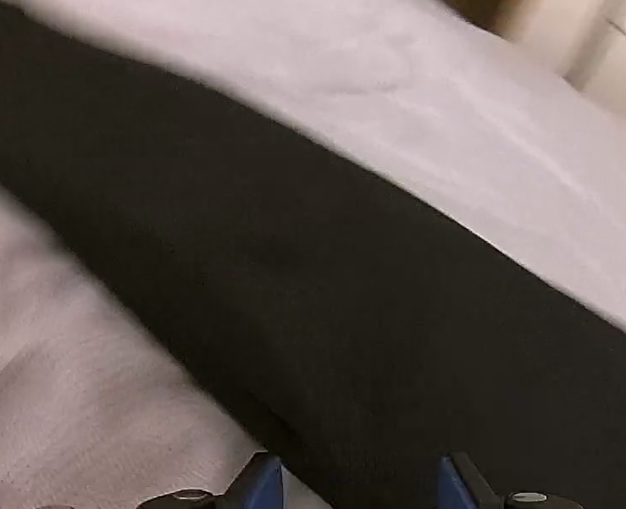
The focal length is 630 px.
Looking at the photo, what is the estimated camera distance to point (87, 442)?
0.577 ft

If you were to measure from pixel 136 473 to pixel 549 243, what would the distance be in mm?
411

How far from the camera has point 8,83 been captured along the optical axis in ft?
0.991

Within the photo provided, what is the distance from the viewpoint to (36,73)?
318mm

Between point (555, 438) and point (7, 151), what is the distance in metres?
0.265

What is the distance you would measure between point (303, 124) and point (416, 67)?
0.300m

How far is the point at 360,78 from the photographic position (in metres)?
0.630

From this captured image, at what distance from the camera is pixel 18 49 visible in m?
0.333

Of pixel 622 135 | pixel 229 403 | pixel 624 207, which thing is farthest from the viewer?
pixel 622 135

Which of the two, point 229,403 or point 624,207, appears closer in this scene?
point 229,403

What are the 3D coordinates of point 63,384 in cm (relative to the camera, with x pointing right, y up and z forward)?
(-8.0, -3.9, 18.7)

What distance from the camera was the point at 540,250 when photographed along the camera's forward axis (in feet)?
1.557

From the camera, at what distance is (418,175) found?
493mm

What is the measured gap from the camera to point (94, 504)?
0.162m

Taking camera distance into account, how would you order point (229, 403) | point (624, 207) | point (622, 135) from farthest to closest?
point (622, 135)
point (624, 207)
point (229, 403)

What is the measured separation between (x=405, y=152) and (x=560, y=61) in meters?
2.134

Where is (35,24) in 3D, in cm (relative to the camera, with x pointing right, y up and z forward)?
(-18.0, 15.2, 36.3)

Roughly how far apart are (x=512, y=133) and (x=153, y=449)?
624 millimetres

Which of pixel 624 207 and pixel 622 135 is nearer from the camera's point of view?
pixel 624 207

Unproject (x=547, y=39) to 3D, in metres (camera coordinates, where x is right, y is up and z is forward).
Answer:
(0.913, 0.886, 2.320)

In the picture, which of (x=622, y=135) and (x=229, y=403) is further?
(x=622, y=135)

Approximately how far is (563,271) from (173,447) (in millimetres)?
364

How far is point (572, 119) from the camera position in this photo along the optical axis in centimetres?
91.2
